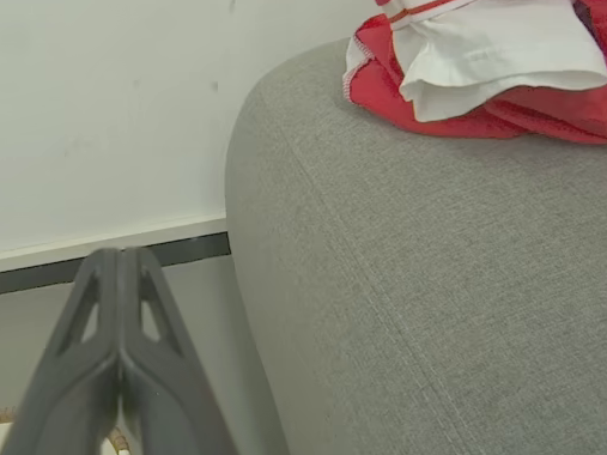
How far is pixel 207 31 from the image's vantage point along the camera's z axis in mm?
654

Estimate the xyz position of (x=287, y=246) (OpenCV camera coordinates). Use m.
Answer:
(-0.011, 0.012, 0.404)

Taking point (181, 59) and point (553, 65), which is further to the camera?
point (181, 59)

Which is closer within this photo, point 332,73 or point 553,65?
point 553,65

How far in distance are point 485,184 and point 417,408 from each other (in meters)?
0.130

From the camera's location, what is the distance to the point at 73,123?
2.183ft

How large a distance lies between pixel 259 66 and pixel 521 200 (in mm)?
434

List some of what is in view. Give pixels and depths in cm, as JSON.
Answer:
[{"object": "seat", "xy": [572, 323], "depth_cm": 26.9}]

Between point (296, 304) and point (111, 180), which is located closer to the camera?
point (296, 304)

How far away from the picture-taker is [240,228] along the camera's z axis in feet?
1.756

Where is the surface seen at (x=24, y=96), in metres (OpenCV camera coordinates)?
(-0.322, -0.158, 0.631)

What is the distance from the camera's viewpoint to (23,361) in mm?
676

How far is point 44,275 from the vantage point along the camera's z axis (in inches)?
30.12

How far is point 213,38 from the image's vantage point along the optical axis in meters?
0.661

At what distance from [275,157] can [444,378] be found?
0.230 meters

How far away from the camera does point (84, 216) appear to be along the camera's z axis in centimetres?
73.5

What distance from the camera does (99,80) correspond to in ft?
2.123

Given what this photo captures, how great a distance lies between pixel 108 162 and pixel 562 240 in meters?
0.544
